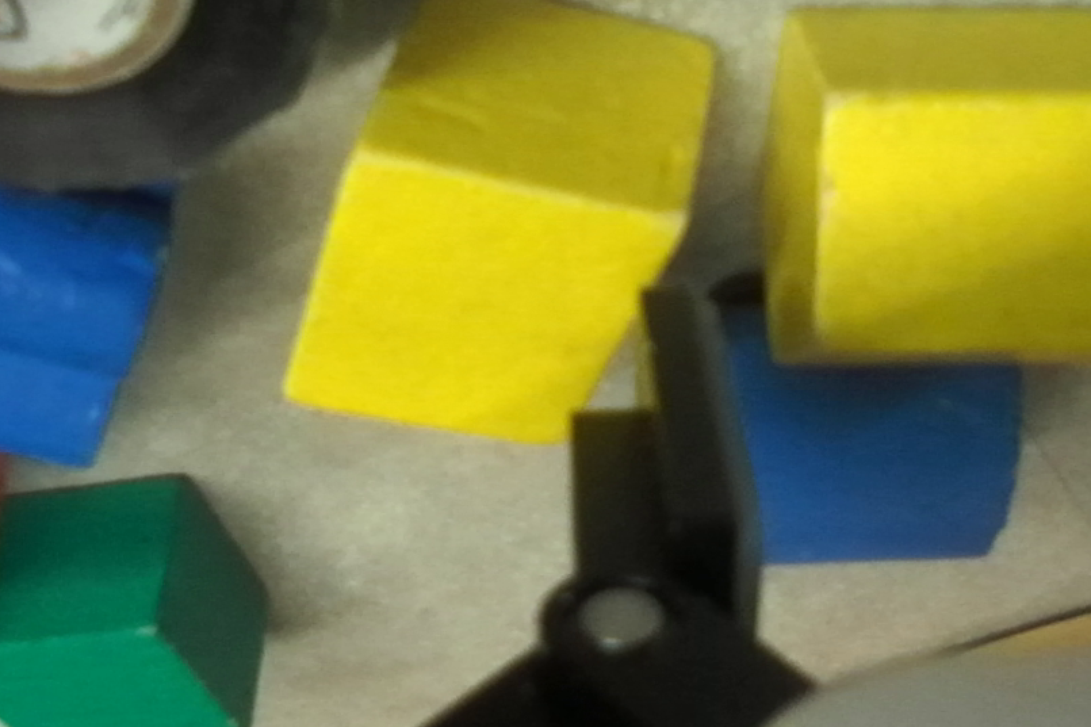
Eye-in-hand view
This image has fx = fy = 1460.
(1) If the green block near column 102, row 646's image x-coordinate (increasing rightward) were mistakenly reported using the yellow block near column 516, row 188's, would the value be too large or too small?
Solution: too large
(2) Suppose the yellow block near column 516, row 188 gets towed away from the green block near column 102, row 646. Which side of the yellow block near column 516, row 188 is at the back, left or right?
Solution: left
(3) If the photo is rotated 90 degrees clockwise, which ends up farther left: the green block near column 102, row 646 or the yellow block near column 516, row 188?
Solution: the green block
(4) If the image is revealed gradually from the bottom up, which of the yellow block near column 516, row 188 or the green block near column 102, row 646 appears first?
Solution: the green block
